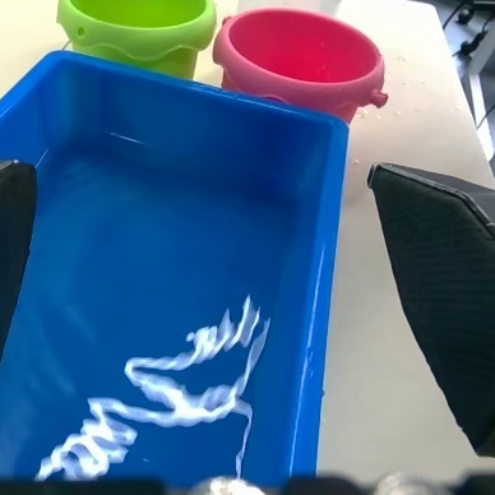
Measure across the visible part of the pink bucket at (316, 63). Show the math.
True size: about 10.8 cm
Edge pixels: (217, 36), (383, 82)
Size in pixels = sqrt((383 - 217)^2 + (82 - 36)^2) = 172 px
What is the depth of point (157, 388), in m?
0.219
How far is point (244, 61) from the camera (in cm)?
30.9
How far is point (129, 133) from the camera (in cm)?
32.8
